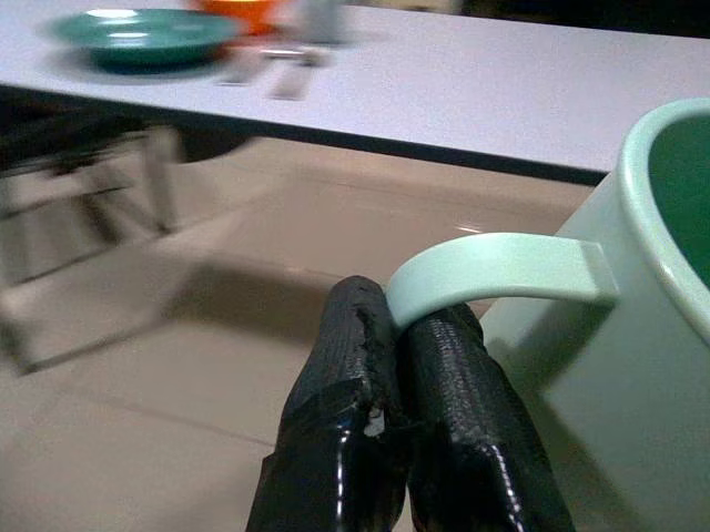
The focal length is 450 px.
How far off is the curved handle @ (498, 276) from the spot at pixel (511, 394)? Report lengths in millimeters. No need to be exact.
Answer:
about 18 millimeters
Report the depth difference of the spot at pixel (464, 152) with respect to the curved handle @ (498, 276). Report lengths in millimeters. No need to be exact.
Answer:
about 281 millimeters
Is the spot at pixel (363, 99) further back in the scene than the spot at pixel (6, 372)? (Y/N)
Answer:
N
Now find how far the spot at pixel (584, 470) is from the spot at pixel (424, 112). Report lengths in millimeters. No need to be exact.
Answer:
about 374 millimeters
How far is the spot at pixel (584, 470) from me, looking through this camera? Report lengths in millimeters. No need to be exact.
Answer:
about 85 millimeters
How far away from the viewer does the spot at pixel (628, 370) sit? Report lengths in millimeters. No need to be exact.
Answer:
about 72 millimeters
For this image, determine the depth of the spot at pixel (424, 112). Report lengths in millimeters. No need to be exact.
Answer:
about 414 millimeters
